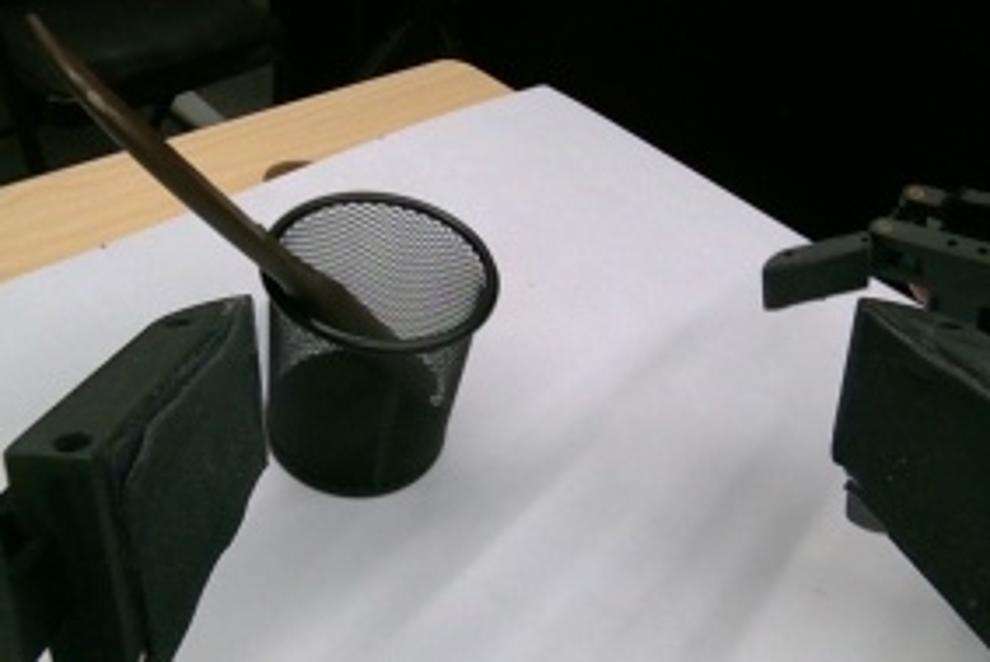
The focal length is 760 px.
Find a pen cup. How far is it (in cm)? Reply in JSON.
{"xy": [362, 390], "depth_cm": 28.1}
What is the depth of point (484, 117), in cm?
58.8
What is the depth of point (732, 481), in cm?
38.5
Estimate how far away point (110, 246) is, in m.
0.402
